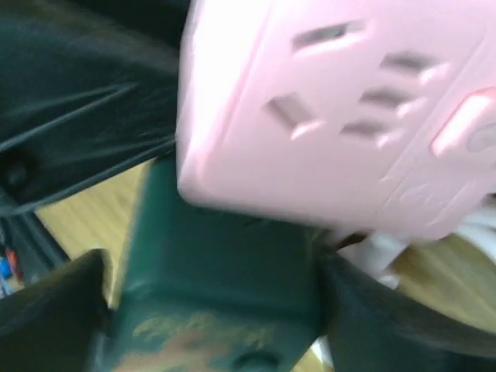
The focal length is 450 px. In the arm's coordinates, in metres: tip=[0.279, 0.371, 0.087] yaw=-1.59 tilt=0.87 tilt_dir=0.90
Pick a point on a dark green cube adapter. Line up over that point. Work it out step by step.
Dark green cube adapter: pixel (218, 316)
Where the gripper would land: (208, 255)
Error right in the picture ≈ 0.027 m
Error up in the picture ≈ 0.004 m
Picture right, in the arm's axes = (cos(yaw), sin(yaw)) = (cos(-1.59), sin(-1.59)) = (-0.019, -1.000)
Picture up, in the arm's axes = (-sin(yaw), cos(yaw)) = (1.000, -0.019)
Move = error right * picture right + error up * picture up = 0.027 * (-0.019, -1.000) + 0.004 * (1.000, -0.019) = (0.003, -0.027) m
New position = tip + move = (0.279, 0.371) + (0.003, -0.027) = (0.282, 0.344) m
Length of the move = sqrt(0.003^2 + (-0.027)^2) = 0.027 m
Lined up to begin with (within 0.02 m)? 0.027 >= 0.02, so no
